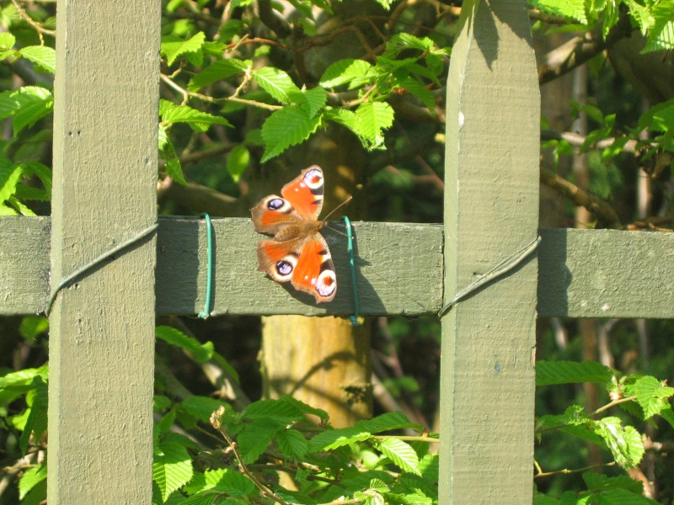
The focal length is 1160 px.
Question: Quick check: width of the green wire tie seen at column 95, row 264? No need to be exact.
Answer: 3 millimeters

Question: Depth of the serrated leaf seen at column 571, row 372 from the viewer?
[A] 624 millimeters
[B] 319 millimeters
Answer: [A]

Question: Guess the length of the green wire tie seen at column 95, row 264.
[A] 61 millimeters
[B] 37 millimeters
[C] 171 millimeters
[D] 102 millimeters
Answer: [A]

